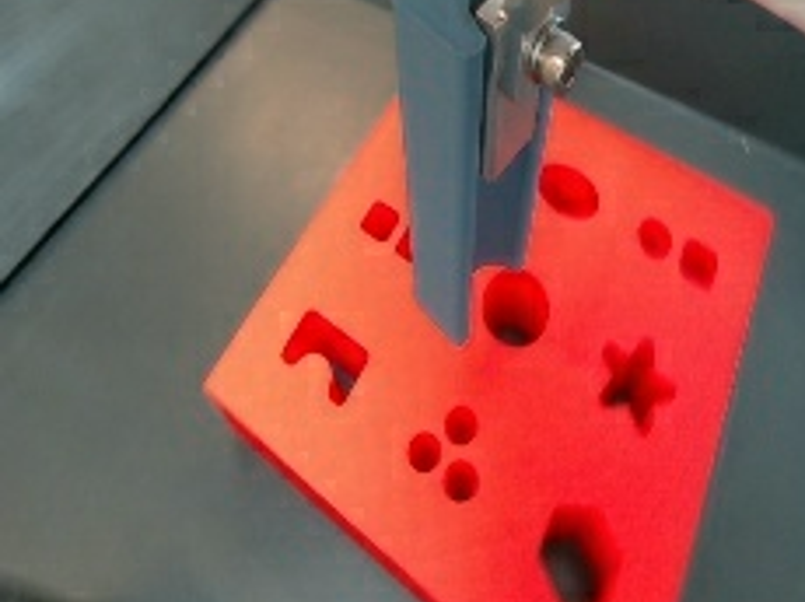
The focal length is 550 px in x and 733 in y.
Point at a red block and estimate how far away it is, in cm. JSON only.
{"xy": [540, 484], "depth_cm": 25.1}
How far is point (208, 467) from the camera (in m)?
0.309
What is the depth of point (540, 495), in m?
0.249
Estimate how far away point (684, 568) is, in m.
0.233
